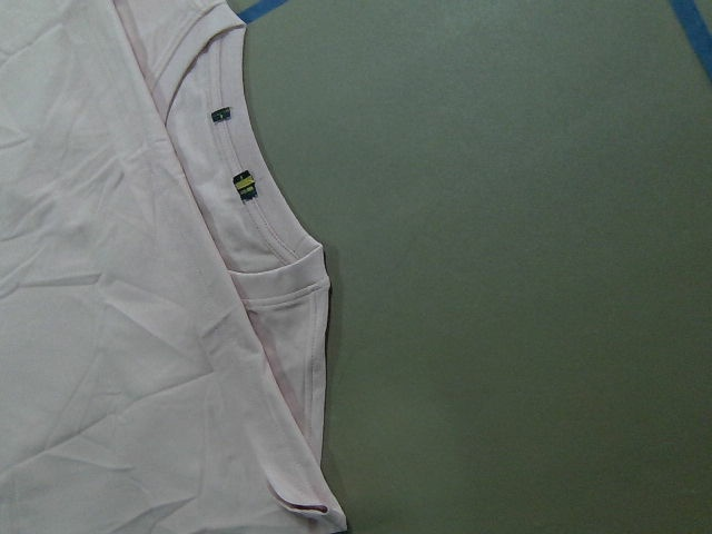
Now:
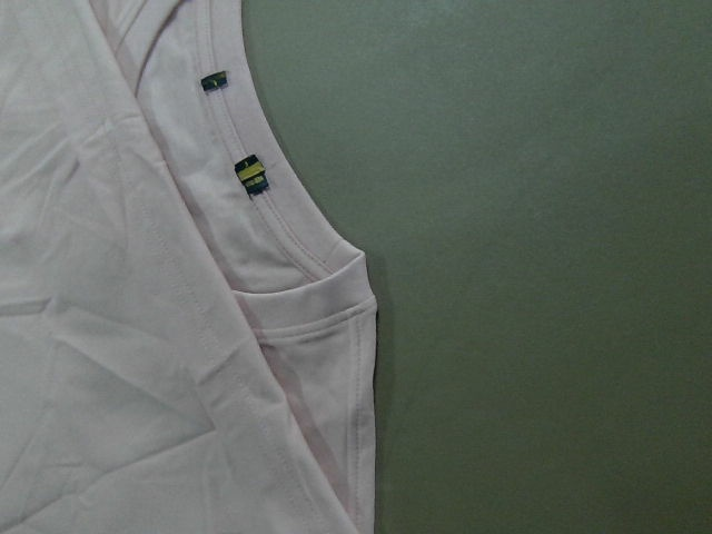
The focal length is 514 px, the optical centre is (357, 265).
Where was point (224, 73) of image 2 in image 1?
[228, 109]
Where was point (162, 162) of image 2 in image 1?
[182, 175]
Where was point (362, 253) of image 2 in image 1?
[320, 245]
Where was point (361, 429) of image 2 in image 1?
[314, 374]
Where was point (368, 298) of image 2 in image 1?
[323, 279]
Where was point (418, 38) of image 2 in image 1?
[368, 85]
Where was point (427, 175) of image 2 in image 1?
[370, 188]
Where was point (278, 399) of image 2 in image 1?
[257, 350]
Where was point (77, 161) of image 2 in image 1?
[122, 173]
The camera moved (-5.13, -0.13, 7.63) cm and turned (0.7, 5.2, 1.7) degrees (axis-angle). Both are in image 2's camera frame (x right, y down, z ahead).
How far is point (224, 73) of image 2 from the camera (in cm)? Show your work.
Same point in image 1: (228, 109)
Lens distortion: small
Corrected for the turn = (228, 109) rotated by (-0.7, -5.2, -1.7) degrees = (173, 116)
Disparity in x = 173 - 224 = -51 px
Pixels from centre = 173 - 357 = -184 px
Depth = (focal length * move right - pixels from centre * move ahead) / disparity = (514 * (-5.13) - (-184) * 7.63) / (-51) = (-2636.82 - (-1403.92)) / (-51) = -1232.9 / (-51) = 24.2 cm
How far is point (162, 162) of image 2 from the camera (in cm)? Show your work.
Same point in image 1: (182, 175)
Lens distortion: small
Corrected for the turn = (182, 175) rotated by (-0.7, -5.2, -1.7) degrees = (126, 184)
Disparity in x = 126 - 162 = -36 px
Pixels from centre = 126 - 357 = -231 px
Depth = (focal length * move right - pixels from centre * move ahead) / disparity = (514 * (-5.13) - (-231) * 7.63) / (-36) = (-2636.82 - (-1762.53)) / (-36) = -874.29 / (-36) = 24.3 cm
